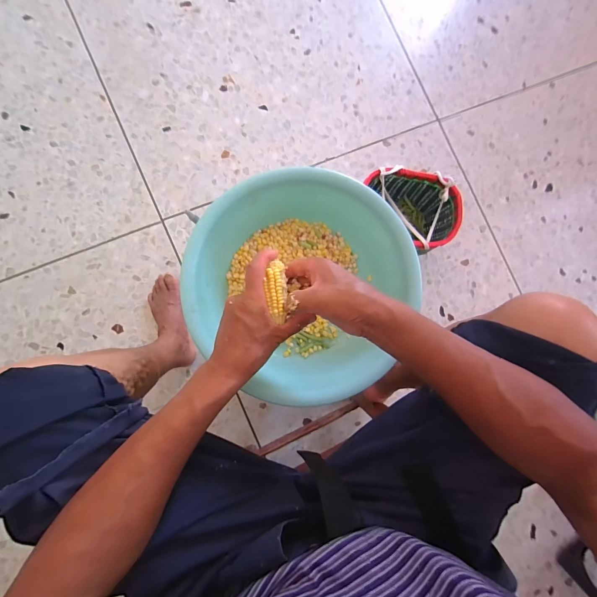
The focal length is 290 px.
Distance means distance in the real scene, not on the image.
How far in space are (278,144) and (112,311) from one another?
0.65 m

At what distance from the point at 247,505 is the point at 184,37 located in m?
1.16

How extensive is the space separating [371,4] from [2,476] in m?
1.39

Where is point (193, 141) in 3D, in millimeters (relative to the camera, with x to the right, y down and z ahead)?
(-296, -443, 821)

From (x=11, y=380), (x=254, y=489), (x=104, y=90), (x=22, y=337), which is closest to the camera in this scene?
(x=11, y=380)

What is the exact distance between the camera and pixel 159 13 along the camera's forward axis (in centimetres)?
84.3

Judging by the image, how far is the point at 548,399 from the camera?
273 mm

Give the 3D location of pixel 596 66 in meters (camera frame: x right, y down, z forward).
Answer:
(1.057, -0.823, 1.035)

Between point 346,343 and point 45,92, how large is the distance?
1031mm

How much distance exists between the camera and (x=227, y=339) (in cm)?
33.5

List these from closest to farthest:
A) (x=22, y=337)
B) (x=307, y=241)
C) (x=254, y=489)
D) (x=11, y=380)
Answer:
(x=11, y=380) → (x=254, y=489) → (x=307, y=241) → (x=22, y=337)

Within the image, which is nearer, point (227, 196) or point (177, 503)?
point (177, 503)

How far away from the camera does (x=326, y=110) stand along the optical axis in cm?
87.5

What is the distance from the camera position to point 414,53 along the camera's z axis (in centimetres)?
92.6

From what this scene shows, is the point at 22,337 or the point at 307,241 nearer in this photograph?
the point at 307,241

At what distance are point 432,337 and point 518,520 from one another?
940mm

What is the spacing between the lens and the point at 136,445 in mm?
291

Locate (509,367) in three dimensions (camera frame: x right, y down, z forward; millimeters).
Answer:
(207, 68, 286)

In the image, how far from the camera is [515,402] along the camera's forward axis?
0.877 feet

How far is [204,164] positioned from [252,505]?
808 millimetres

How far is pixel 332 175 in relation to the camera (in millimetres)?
452

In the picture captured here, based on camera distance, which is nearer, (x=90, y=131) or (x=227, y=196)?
(x=227, y=196)

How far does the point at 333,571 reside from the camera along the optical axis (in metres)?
0.27
